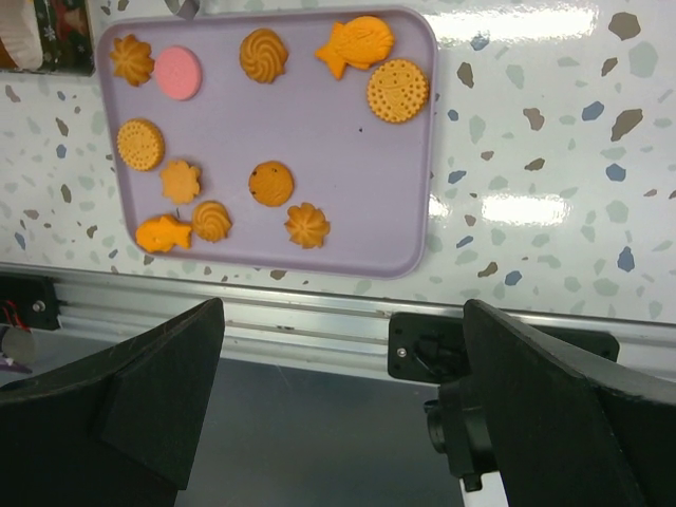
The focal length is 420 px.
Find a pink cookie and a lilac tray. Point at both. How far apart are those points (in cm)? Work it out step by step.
Pink cookie: at (176, 74), depth ≈ 36.6 cm
Lilac tray: at (357, 166), depth ≈ 36.2 cm
Gap in the image plane ≈ 18.1 cm
Depth gap = 36.6 - 36.2 = 0.4 cm
Distance = √(gap in the image plane² + depth gap²) = √(18.1² + 0.4²) = 18.1 cm
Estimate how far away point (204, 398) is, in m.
0.129
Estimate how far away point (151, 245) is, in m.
0.422
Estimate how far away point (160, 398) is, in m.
0.100
